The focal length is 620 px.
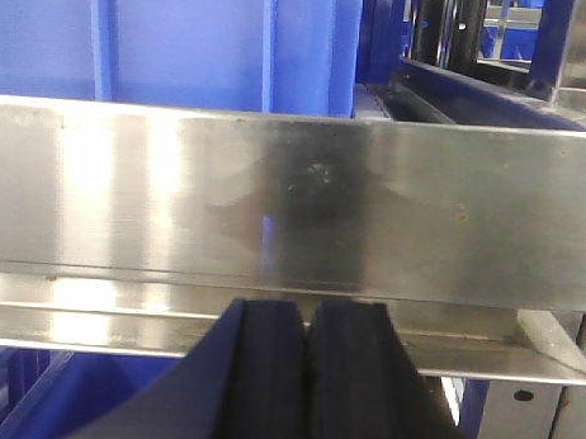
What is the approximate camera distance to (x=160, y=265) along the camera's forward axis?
0.248 meters

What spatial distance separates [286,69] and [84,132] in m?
0.084

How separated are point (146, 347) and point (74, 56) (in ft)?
0.398

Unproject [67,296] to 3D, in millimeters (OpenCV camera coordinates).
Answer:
(-94, 32, 263)

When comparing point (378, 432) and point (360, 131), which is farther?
point (360, 131)

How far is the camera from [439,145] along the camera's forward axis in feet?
0.738

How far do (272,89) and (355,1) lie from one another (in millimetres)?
48

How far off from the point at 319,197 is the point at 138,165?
6.8 cm

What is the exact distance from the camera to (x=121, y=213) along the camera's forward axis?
239mm

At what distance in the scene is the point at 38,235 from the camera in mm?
243

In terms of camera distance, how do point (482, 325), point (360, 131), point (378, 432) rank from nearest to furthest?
point (378, 432)
point (360, 131)
point (482, 325)

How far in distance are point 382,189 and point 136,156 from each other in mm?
92

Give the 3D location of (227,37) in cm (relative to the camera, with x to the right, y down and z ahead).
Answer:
(-2.6, -7.3, 25.1)

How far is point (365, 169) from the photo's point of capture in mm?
229

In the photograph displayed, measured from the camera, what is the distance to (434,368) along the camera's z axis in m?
0.253

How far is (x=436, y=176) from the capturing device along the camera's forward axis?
0.743 ft

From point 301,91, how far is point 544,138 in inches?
3.77

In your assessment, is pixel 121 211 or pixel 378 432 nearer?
pixel 378 432

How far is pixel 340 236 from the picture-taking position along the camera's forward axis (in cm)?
23.3

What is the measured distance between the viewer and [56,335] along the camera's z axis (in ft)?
0.842

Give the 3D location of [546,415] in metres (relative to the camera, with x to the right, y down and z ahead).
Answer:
(0.171, 0.132, 0.427)

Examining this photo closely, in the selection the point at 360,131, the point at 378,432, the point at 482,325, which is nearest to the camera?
the point at 378,432

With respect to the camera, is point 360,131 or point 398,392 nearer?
point 398,392
